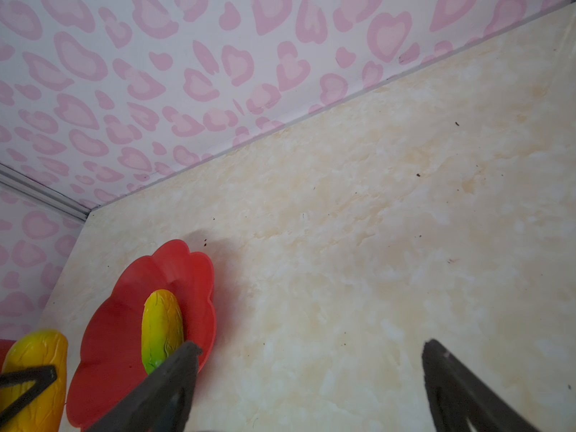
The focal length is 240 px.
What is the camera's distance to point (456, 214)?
27.2 cm

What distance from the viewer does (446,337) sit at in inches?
8.86

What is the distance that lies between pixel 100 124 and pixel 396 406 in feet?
2.269

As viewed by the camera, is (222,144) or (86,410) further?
(222,144)

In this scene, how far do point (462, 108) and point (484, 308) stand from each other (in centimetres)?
26.4

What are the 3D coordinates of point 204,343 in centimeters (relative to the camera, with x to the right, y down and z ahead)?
(-10.5, 15.4, 32.1)

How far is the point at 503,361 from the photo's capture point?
7.81 inches

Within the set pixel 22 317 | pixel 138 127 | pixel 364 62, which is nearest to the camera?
pixel 364 62

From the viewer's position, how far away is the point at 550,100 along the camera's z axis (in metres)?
0.280

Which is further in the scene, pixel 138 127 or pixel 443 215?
pixel 138 127

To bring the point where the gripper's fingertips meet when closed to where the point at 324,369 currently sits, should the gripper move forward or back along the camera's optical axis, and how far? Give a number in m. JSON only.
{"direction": "forward", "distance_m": 0.170}

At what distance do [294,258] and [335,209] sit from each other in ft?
0.294

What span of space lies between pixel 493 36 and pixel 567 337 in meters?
0.428

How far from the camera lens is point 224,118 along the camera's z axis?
1.747ft

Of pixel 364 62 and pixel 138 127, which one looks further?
pixel 138 127

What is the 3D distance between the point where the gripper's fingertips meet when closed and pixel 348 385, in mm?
199

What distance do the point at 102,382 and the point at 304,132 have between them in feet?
1.598

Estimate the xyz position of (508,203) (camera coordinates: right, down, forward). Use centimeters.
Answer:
(24.8, -1.4, 25.2)

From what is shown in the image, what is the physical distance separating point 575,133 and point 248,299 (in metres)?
0.445

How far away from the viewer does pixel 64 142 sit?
0.584 metres

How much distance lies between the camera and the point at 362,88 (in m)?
0.470

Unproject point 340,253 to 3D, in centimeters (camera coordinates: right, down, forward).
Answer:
(7.1, 4.7, 31.9)

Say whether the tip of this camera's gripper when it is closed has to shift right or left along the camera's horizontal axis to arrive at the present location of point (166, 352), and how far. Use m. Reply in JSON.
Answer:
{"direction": "left", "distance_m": 0.161}

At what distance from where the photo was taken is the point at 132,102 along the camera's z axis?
1.669 ft

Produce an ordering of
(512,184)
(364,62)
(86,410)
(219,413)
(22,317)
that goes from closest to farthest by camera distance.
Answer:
(512,184)
(219,413)
(86,410)
(364,62)
(22,317)

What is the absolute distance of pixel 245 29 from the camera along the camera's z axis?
1.326ft

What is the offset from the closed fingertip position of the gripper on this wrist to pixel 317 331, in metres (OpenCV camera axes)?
(0.029, 0.078, 0.193)
